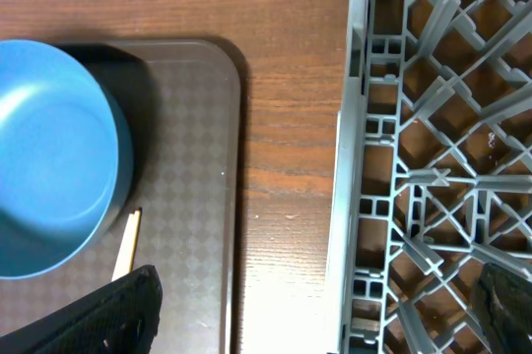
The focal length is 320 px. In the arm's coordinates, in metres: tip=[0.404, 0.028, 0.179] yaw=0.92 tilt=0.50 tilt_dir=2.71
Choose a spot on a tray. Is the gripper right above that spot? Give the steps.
Tray: at (188, 147)
Spot straight below the gripper: (331, 246)
Offset right in the picture ≈ -0.138 m
Offset up in the picture ≈ 0.072 m
Picture right, in the arm's axes = (cos(yaw), sin(yaw)) = (cos(0.92), sin(0.92)) = (0.606, 0.796)
Picture up, in the arm's axes = (-sin(yaw), cos(yaw)) = (-0.796, 0.606)
Move = offset right × picture right + offset up × picture up = -0.138 × (0.606, 0.796) + 0.072 × (-0.796, 0.606) = (-0.141, -0.066) m
New position = tip + move = (0.404, 0.028) + (-0.141, -0.066) = (0.263, -0.038) m
Length of the move = √((-0.141)² + (-0.066)²) = 0.156 m
Lined up (within 0.02 m)? 0.156 ≥ 0.02, so no
